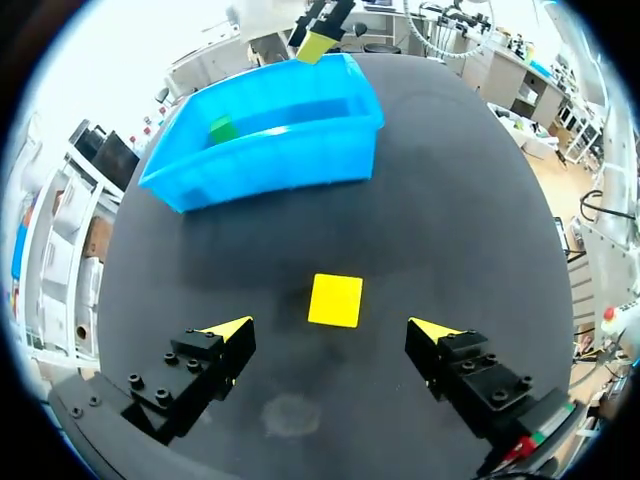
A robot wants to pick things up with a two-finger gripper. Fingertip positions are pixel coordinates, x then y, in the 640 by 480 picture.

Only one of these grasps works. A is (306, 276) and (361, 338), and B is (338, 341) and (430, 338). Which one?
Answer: A

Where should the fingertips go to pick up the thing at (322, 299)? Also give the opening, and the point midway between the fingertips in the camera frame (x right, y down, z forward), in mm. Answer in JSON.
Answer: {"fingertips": [[302, 299], [373, 307]], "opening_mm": 52, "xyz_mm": [6, 42, 145]}

